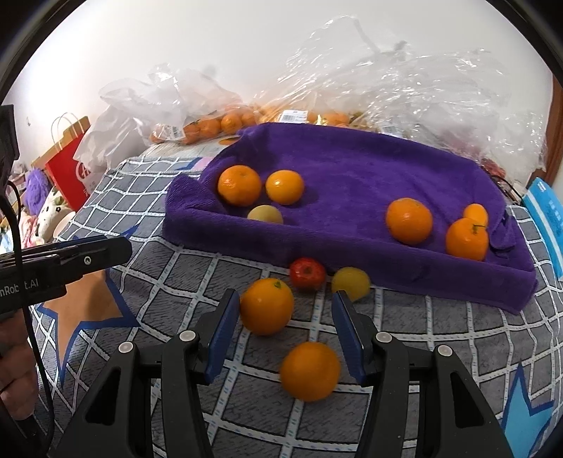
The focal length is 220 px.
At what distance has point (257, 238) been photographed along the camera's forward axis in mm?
148

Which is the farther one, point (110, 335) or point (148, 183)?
point (148, 183)

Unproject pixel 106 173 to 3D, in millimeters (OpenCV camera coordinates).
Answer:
(-328, -121, 284)

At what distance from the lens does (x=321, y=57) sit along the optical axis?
0.839 feet

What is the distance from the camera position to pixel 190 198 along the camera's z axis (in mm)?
163

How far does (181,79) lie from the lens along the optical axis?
0.23 metres

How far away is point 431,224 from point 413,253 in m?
0.05

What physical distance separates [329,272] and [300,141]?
0.20m

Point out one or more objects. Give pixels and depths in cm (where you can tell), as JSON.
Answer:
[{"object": "red fruit", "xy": [307, 273], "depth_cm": 13.6}, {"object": "red paper bag", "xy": [70, 165]}, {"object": "purple towel", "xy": [351, 165], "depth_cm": 25.1}, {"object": "pale yellow fruit", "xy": [264, 215]}]

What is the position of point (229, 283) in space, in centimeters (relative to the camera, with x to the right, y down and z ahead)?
(-4.1, 3.2, 15.4)

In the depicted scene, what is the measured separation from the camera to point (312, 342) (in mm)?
106

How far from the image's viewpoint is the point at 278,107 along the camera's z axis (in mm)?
332

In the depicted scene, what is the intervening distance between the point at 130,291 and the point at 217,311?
11.2 centimetres

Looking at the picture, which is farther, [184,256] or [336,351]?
[184,256]

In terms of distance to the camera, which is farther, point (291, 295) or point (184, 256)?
point (184, 256)

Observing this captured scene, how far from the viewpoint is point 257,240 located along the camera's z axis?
0.488ft

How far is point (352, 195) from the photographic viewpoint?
21.0 cm

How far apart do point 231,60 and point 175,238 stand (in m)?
0.41
